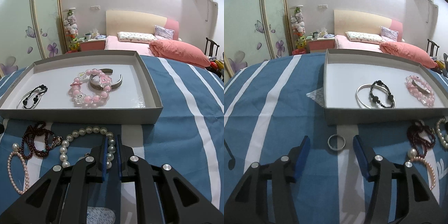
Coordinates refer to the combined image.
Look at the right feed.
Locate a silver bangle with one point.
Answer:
[360, 96]

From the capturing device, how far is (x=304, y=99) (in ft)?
0.555

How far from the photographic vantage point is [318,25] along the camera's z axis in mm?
1494

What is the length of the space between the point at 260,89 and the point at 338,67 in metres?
0.191

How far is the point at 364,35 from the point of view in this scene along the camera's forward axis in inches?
57.13

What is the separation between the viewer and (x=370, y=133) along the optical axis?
13.2cm

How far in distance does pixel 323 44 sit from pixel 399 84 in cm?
176.5

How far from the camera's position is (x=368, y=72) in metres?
0.228

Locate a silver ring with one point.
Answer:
[336,142]

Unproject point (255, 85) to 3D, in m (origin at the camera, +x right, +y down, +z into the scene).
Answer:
(-0.203, -0.069, 0.204)

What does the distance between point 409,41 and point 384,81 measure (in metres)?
2.722

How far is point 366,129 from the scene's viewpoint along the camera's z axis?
135mm

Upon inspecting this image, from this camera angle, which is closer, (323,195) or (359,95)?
(323,195)

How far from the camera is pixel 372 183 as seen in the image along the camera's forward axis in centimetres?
9.3

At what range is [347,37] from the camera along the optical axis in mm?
1542

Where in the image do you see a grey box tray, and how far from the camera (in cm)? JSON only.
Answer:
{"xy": [384, 115], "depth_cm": 12.4}

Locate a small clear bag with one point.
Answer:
[316,96]

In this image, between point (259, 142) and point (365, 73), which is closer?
point (259, 142)

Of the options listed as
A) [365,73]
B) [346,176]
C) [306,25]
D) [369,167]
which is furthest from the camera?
[306,25]

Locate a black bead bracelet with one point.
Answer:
(373, 93)

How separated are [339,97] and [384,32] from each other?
2229 mm

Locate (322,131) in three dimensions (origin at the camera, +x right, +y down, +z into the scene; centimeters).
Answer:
(-1.7, 2.5, 13.4)
